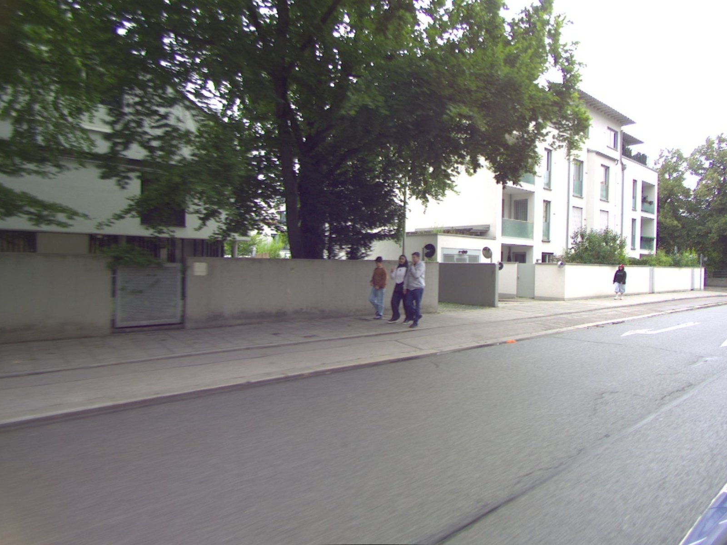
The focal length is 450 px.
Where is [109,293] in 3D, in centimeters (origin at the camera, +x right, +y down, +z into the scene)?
(-472, 37, 853)

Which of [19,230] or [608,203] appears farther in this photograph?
[608,203]

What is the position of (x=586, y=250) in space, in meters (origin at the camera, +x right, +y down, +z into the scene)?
(12.02, -1.12, 23.91)

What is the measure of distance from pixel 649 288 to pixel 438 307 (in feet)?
61.1

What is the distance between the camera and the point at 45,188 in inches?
660

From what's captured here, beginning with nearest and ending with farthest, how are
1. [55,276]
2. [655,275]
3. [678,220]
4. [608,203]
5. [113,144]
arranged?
[113,144]
[55,276]
[655,275]
[608,203]
[678,220]

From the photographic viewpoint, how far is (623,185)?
3181cm

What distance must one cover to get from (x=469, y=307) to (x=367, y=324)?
19.7ft

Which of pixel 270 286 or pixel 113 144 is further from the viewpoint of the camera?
pixel 270 286

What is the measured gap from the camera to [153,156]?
6803mm

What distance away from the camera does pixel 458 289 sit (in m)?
17.8

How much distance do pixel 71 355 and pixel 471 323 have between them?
28.2ft

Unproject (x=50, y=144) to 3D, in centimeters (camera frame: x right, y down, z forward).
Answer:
(-1027, -406, 1506)

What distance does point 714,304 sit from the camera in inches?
819

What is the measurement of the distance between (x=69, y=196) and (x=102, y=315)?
1129cm

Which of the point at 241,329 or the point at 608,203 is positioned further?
the point at 608,203

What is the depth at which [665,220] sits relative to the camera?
41.8m

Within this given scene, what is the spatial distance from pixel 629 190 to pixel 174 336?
112 feet

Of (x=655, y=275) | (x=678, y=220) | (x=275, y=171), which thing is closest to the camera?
(x=275, y=171)

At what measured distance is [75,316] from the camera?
27.0ft

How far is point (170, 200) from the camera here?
38.2 feet

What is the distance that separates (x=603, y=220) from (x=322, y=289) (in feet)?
79.9

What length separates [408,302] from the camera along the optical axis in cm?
1092
